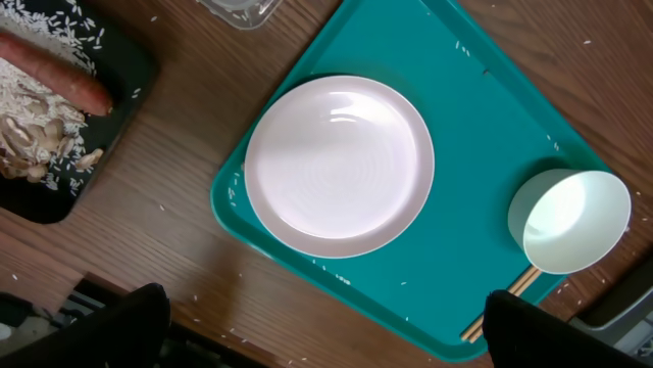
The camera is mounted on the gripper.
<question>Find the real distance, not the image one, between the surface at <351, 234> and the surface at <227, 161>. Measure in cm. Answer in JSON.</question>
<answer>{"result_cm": 15.3}</answer>
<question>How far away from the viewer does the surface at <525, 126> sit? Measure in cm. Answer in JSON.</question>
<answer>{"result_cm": 35.1}</answer>
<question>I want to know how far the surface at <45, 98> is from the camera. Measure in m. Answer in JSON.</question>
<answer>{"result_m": 0.281}</answer>
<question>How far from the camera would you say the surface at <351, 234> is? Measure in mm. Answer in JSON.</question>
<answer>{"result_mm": 366}</answer>
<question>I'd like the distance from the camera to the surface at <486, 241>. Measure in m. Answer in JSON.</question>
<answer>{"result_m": 0.396}</answer>
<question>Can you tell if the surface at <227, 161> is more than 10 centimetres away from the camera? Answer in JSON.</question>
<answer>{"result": true}</answer>
